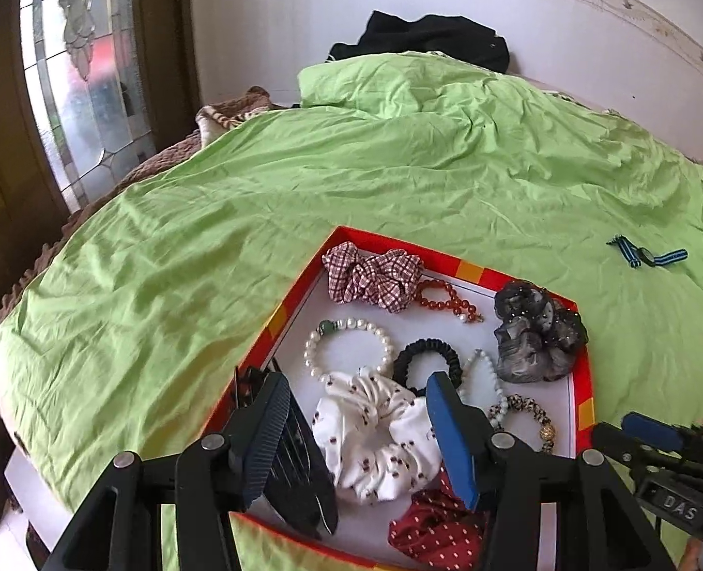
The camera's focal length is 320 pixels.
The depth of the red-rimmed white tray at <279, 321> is 0.242 m.
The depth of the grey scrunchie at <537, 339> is 0.218 m.
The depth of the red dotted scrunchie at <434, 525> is 0.133 m.
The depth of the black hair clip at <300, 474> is 0.152 m.
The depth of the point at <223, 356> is 0.234 m.
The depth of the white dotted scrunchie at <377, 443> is 0.170 m.
